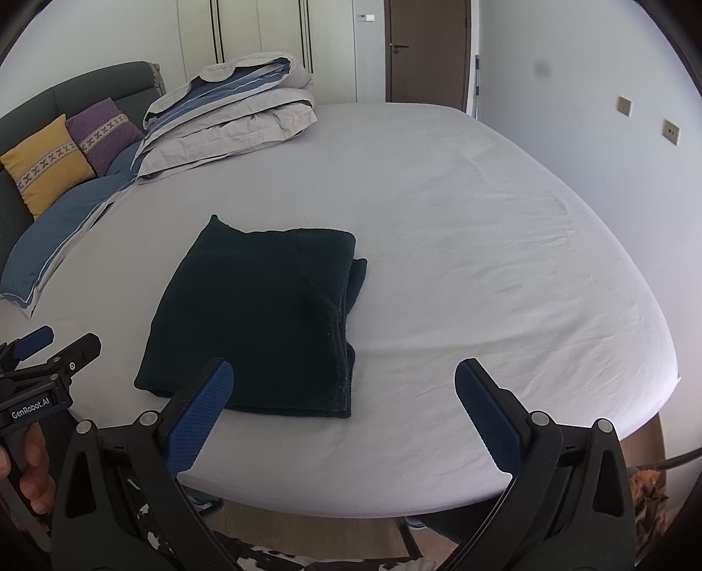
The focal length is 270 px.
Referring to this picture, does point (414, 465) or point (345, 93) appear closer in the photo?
point (414, 465)

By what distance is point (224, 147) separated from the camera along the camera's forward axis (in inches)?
29.15

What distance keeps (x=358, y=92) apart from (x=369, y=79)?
0.604 ft

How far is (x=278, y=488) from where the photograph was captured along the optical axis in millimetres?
192

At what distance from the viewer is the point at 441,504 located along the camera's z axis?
17.2 centimetres

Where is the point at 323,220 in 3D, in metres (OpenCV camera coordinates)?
(-0.032, -0.106, 0.460)

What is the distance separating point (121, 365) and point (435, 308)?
43.4 cm

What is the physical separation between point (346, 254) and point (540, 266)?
1.044 feet

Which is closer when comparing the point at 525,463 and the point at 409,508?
the point at 525,463

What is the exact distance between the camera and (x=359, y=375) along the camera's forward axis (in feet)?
0.88

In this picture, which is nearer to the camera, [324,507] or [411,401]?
[324,507]

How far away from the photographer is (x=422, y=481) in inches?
7.38

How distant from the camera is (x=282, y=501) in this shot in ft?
0.61

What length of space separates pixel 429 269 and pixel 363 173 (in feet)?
1.06

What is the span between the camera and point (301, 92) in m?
0.75

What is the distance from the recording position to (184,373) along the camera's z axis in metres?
0.23

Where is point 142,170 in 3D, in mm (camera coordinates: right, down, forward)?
(-718, -403, 712)

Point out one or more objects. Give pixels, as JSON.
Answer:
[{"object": "wall", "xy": [614, 132]}]
